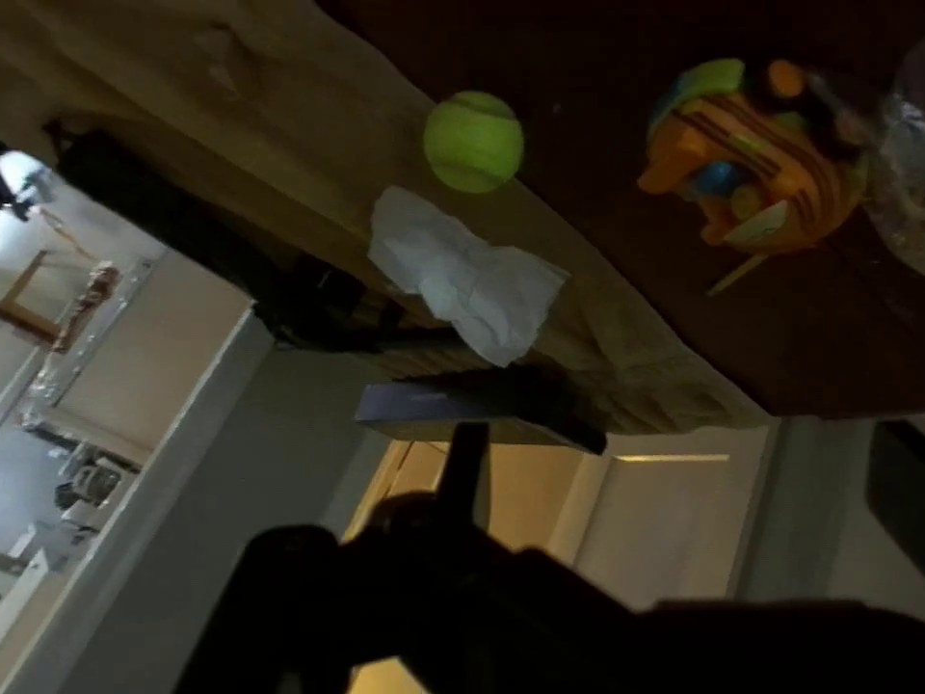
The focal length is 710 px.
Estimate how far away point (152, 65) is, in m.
0.555
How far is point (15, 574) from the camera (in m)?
2.908
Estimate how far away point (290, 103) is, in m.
0.533
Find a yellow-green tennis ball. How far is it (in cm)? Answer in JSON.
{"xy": [475, 141], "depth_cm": 42.6}
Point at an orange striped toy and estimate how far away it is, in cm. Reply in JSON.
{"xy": [757, 159], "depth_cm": 35.4}
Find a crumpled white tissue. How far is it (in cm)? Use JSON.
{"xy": [468, 275], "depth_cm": 59.4}
